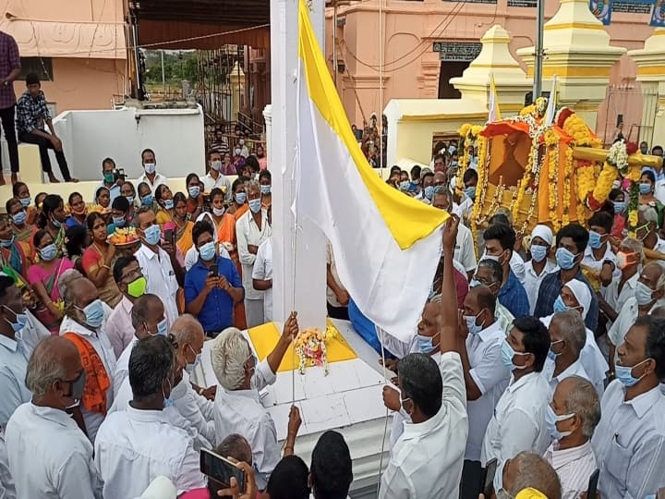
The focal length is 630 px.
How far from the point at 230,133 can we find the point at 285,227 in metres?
16.7

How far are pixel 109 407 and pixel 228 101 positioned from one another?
26.8 m

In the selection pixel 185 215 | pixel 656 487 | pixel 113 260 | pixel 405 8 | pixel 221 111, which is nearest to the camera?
pixel 656 487

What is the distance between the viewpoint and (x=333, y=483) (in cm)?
217

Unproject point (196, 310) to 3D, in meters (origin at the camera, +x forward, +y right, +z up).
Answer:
(4.57, -0.99, -0.45)

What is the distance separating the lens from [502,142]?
24.8 ft

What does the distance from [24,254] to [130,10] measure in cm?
1118

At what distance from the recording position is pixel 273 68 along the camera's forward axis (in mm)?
3893

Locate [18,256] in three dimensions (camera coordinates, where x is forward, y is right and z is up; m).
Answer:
(4.96, -2.48, -0.05)

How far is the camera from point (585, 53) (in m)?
10.4

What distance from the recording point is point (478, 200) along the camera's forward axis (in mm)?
7242

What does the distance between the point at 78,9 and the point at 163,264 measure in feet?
28.8

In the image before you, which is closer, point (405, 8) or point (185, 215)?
point (185, 215)

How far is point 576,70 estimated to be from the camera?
10.6 m

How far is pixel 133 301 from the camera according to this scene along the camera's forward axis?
3920 mm

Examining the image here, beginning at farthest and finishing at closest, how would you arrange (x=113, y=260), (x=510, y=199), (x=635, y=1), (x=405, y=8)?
1. (x=405, y=8)
2. (x=635, y=1)
3. (x=510, y=199)
4. (x=113, y=260)

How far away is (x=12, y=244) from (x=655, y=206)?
5.94 m

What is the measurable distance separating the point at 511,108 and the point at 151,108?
21.1 ft

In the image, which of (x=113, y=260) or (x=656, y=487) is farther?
(x=113, y=260)

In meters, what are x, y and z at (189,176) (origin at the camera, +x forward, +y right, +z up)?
(6.94, -1.57, 0.81)

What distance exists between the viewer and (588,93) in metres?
10.7

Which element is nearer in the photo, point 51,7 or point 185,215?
point 185,215

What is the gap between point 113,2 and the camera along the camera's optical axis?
1158 centimetres
